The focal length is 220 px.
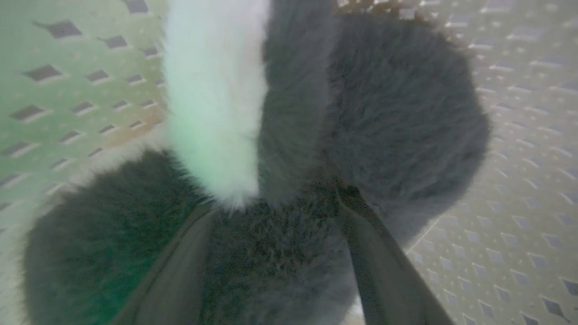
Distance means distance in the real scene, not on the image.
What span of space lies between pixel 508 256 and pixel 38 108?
213 mm

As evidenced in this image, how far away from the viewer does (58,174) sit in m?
0.09

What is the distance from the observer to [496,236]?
118mm

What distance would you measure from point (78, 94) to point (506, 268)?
208 mm

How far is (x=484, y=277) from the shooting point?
0.387 feet

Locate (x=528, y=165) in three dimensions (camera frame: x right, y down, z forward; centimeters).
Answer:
(11.1, 0.4, 9.5)

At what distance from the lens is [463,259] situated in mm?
132

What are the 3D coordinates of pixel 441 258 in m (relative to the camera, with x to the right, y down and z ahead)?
(0.104, 0.068, 0.144)

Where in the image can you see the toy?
(397, 113)

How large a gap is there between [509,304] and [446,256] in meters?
0.04

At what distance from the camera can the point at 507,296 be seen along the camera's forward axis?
10.5 cm

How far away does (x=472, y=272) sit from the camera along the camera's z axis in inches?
4.91

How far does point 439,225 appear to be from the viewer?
0.15 m

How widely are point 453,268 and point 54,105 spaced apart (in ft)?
0.70

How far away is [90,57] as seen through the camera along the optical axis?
6.9 centimetres
